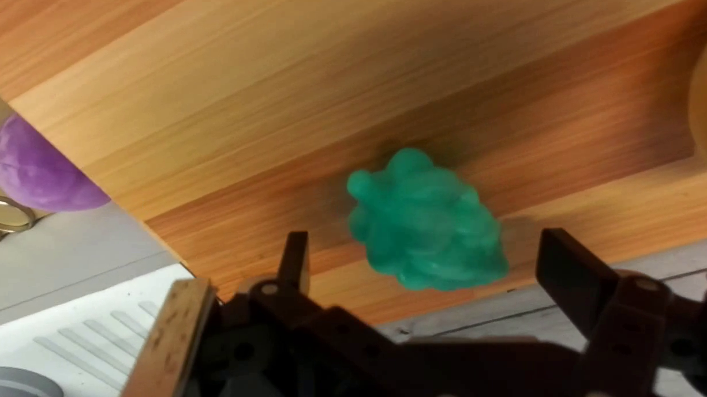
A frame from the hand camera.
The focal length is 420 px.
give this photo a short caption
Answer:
gripper reaching for a bumpy green object
From the camera's viewpoint, is the wooden countertop seen at (257,90) closer in than pixel (345,204)? Return a boolean.
Answer:
True
Which one is deeper in the image, the green grapes seen at (427,223) or pixel (610,392)?
Answer:
green grapes seen at (427,223)
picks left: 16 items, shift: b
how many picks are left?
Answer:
16 items
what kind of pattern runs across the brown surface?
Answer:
it has a striped wood grain in lighter and darker bands.
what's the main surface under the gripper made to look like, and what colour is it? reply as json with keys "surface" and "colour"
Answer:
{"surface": "wood", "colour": "light and reddish brown"}
